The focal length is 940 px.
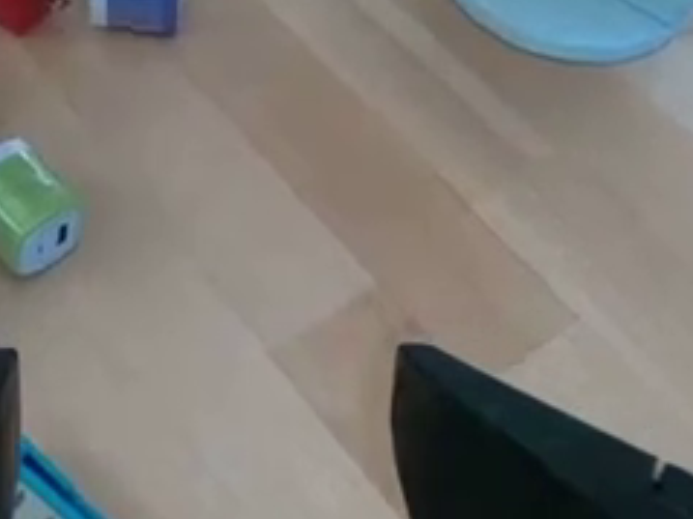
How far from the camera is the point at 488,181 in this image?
0.363 m

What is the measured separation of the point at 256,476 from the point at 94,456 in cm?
5.0

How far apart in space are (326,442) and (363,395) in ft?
0.067

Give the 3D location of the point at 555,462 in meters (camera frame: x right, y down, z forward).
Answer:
(0.016, 0.016, 0.081)

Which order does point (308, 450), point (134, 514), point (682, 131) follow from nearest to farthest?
point (134, 514), point (308, 450), point (682, 131)

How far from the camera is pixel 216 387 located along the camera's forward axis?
300 millimetres

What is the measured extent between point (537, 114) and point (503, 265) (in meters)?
0.071

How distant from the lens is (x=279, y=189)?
1.129 ft

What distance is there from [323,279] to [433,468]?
0.230 meters

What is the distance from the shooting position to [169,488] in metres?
0.281

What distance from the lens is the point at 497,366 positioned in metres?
0.324

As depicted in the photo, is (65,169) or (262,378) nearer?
(262,378)

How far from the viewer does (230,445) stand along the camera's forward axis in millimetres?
292

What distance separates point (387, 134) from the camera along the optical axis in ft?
1.198

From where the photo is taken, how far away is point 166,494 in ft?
0.918

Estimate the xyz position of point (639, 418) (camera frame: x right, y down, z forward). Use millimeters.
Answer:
(88, 49, 324)

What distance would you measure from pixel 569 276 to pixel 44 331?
0.587 ft

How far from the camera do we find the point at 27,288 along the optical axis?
305mm

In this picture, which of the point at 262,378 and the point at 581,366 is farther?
the point at 581,366

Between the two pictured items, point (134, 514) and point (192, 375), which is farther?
point (192, 375)

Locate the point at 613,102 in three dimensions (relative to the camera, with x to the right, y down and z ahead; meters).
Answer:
(0.099, -0.061, 0.392)

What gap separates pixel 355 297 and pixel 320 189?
44 mm

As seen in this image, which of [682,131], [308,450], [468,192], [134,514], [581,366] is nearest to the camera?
[134,514]
